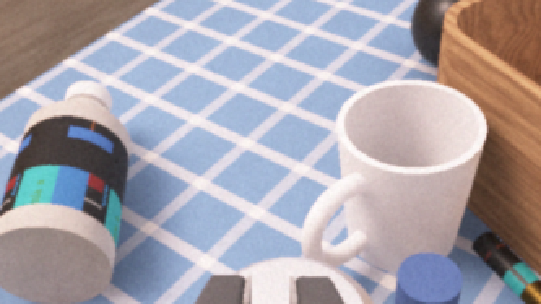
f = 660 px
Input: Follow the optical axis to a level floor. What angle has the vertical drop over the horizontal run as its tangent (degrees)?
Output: 41
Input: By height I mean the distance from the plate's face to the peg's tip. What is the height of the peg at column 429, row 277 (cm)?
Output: 4.9
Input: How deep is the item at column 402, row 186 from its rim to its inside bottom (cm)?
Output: 7.7
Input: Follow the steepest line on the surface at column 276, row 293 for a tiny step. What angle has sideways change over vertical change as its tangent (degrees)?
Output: 90
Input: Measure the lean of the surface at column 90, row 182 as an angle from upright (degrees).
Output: 45
